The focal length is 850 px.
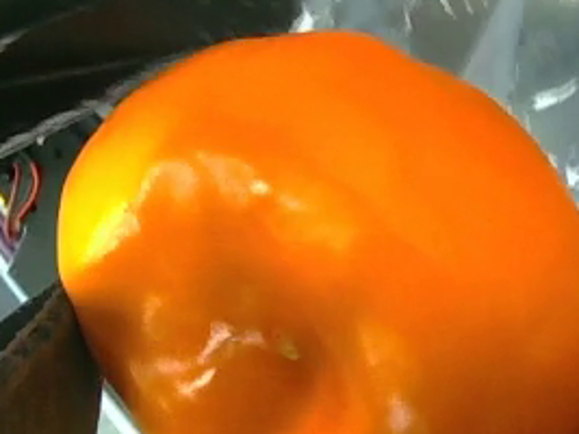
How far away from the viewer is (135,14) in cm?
15.8

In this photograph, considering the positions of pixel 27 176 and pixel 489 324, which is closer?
pixel 489 324

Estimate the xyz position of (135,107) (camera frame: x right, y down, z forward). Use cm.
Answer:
(-2.0, -1.5, 11.6)

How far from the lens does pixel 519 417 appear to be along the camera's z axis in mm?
100

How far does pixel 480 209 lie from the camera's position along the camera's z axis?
0.332 ft

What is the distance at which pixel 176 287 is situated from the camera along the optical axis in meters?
0.111

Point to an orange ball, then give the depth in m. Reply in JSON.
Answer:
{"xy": [330, 254], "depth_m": 0.099}

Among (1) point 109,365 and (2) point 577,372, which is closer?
(2) point 577,372

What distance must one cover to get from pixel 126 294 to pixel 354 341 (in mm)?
33

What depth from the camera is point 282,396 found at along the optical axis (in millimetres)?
109

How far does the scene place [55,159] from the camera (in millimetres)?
488

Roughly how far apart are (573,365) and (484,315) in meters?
0.015

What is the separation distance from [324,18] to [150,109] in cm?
27.7

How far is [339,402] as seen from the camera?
104mm

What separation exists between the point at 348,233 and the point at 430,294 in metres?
0.012

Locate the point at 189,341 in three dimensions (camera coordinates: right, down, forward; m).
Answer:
(-0.013, 0.016, 0.113)

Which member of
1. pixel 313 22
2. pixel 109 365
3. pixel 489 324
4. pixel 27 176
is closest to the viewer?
pixel 489 324

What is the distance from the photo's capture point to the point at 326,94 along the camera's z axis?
0.107 meters
